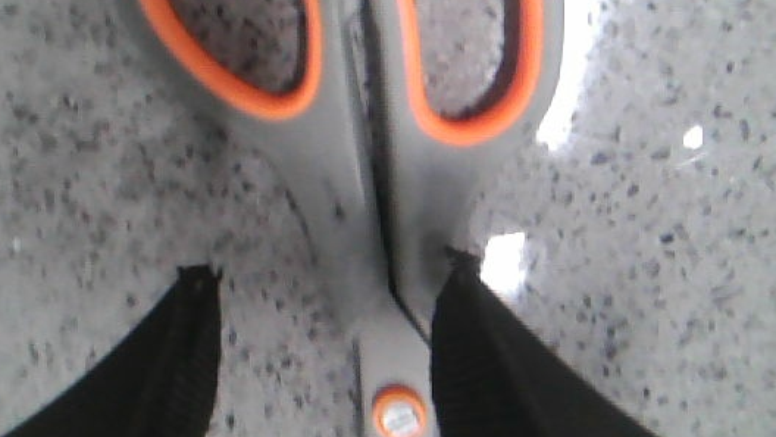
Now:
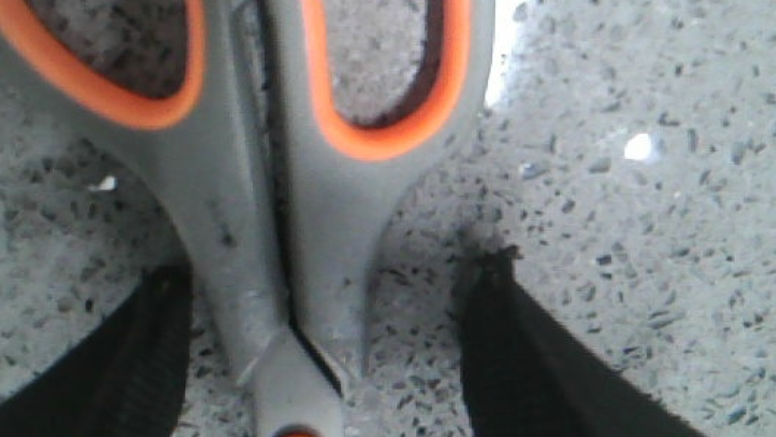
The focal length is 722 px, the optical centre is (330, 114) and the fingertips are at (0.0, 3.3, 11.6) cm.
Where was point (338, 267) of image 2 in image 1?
[430, 240]
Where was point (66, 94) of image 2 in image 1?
[206, 92]
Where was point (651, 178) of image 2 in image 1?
[708, 165]
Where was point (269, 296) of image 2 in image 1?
[372, 265]
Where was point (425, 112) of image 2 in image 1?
[503, 105]
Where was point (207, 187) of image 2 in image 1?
[322, 170]
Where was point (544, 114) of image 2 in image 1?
[609, 107]
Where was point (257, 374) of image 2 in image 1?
[362, 335]
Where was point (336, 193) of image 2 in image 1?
[428, 175]
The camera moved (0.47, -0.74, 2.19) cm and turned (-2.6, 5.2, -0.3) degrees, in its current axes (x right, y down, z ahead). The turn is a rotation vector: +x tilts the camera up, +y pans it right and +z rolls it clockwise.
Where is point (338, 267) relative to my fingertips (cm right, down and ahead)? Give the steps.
Match in image 1: (430, 240)
Lens distortion: small
With the camera's turn undone = (430, 240) rotated by (2.6, -5.2, 0.3) degrees = (363, 206)
Shift in y = 206 − 267 = -61 px
Pixels from centre = 206 − 114 = 92 px
Depth = (focal length × move down − pixels from centre × move ahead) / shift = (722 × (-0.74) − 92 × 2.19) / (-61) = (-534.28 − 201.48) / (-61) = -735.76 / (-61) = 12.1 cm
Right of the camera = (x − centre x) × depth / focal length = (338 − 330) × 12.1 / 722 = 0.1 cm
Down from the camera = (y − centre y) × depth / focal length = (267 − 114) × 12.1 / 722 = 2.6 cm
From the fingertips = (right, down, depth) − fingertips = (0.1, 2.6, 12.1) − (0.0, 3.3, 11.6) = (0.1, -0.7, 0.5) cm
Is that point where the fingertips would close? maybe
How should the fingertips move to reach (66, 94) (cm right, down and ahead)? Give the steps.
Match in image 1: (206, 92)
Lens distortion: small
With the camera's turn undone = (206, 92) rotated by (2.6, -5.2, 0.3) degrees = (137, 58)
Shift in x = 137 − 66 = 71 px
Pixels from centre = 137 − 330 = -193 px
Depth = (focal length × move right − pixels from centre × move ahead) / shift = (722 × 0.47 − (-193) × 2.19) / 71 = (339.34 − (-422.67)) / 71 = 762.01 / 71 = 10.7 cm
Right of the camera = (x − centre x) × depth / focal length = (66 − 330) × 10.7 / 722 = -3.9 cm
Down from the camera = (y − centre y) × depth / focal length = (94 − 114) × 10.7 / 722 = -0.3 cm
From the fingertips = (right, down, depth) − fingertips = (-3.9, -0.3, 10.7) − (0.0, 3.3, 11.6) = (-3.9, -3.6, -0.9) cm
Is that point where the fingertips would close? no
